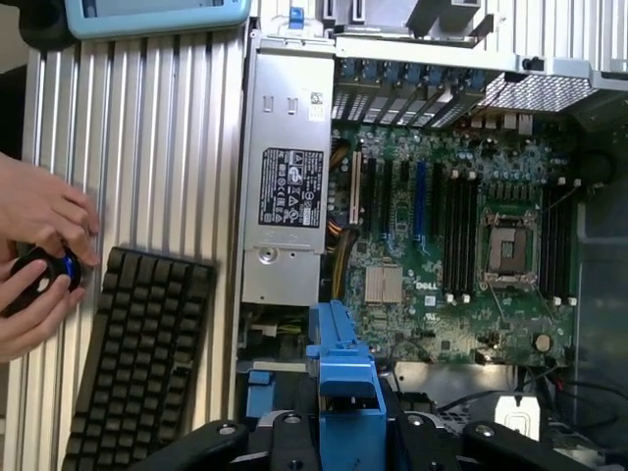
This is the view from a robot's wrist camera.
The keyboard located at (143, 357) is how far from the camera? Tell me briefly. Its depth is about 441 millimeters.
Any idea how far the surface at (133, 302) is from the keyboard located at (143, 357)? Tell me briefly. Roughly 64 millimeters in a straight line.
What is the depth value of the surface at (133, 302)? Tell me briefly. Approximately 447 millimeters.
Which one is closer to the lens, the surface at (291, 207) or the surface at (425, 106), in this image? Tell me briefly. The surface at (291, 207) sits closer.
Estimate the camera's range to the surface at (218, 363). Tell me briefly. Somewhere near 480 millimeters.
How far does the camera sit from the surface at (492, 44)? Tell me briefly. Somewhere near 505 millimeters.
By what amount is the surface at (311, 16) deeper than the surface at (485, 76)? Tell me briefly. by 139 millimeters
